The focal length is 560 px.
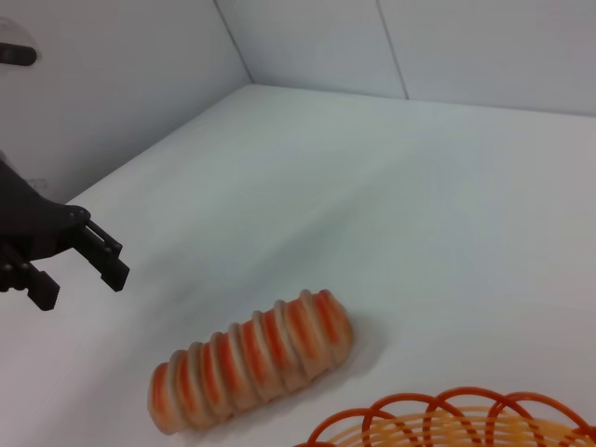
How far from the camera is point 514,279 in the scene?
14.69 inches

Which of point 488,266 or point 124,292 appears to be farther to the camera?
point 124,292

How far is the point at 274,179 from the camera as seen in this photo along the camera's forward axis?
64.8 cm

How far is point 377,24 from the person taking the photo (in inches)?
24.78

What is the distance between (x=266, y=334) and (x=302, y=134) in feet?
1.308

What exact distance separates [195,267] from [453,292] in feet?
0.899

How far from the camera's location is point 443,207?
0.468 metres

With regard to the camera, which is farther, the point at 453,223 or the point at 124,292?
the point at 124,292

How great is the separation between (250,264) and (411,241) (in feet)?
0.509

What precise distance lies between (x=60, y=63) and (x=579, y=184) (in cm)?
77.6

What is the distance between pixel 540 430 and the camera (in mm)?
267

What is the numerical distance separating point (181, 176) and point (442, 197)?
417 mm

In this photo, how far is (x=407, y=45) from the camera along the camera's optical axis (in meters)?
0.607

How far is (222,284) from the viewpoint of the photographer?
516 millimetres

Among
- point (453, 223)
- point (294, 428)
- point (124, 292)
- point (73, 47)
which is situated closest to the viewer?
point (294, 428)

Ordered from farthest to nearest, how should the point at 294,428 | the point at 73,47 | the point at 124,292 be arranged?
the point at 73,47 > the point at 124,292 > the point at 294,428

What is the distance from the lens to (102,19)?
2.946 ft

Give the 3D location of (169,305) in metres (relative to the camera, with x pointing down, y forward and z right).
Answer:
(0.075, 0.524, -0.124)

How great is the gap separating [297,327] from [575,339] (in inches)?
6.45

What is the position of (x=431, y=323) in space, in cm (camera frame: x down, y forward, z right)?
(6.5, 37.2, 8.4)

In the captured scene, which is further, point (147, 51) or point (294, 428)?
point (147, 51)

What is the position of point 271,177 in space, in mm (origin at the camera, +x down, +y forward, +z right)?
(-55, 655, -38)

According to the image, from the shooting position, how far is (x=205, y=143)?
0.846 metres
